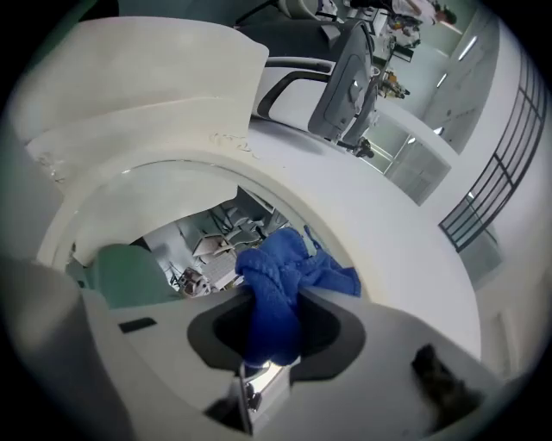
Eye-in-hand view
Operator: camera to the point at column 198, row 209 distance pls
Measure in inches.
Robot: approx. 28.2 in
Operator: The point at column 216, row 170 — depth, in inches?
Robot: approx. 12.0 in
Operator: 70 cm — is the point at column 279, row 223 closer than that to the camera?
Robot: no
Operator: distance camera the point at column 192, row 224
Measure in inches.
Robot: approx. 67.3 in
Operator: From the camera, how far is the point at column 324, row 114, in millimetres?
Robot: approx. 525 mm
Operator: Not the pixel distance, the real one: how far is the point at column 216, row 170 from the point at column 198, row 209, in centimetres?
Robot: approx. 52.9 cm
